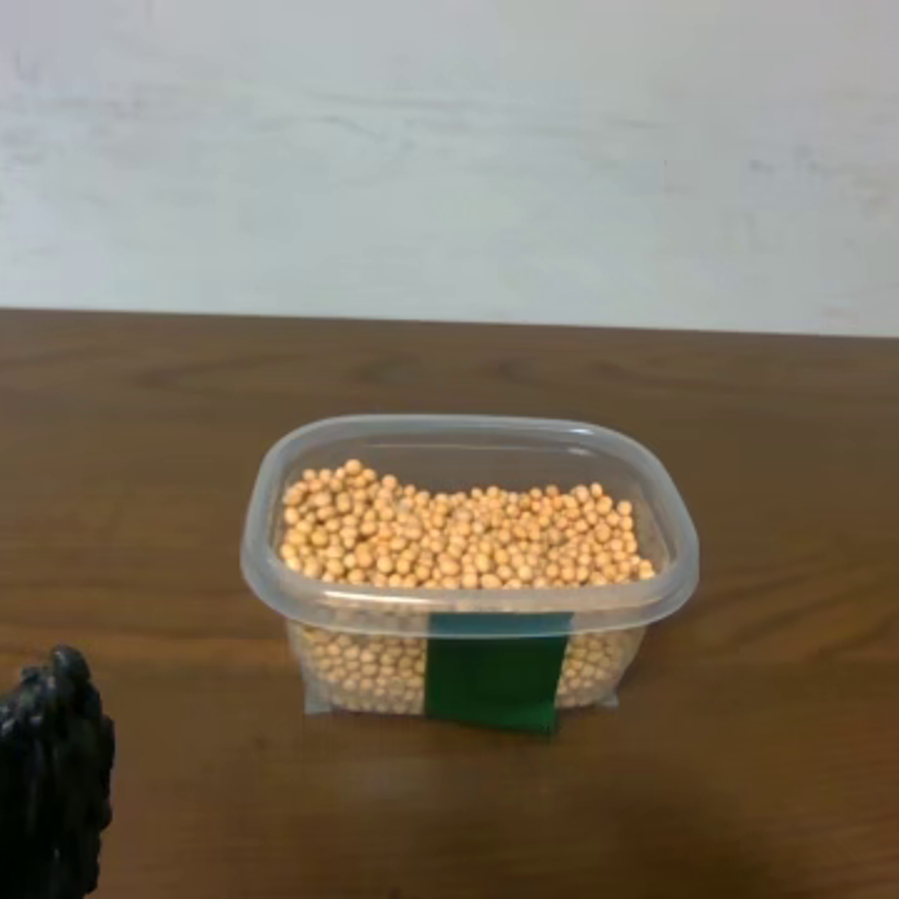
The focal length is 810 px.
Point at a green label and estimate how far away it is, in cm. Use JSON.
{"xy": [490, 675], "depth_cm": 27.8}
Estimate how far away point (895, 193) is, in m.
0.613
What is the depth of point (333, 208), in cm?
56.8
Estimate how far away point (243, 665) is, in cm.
31.6
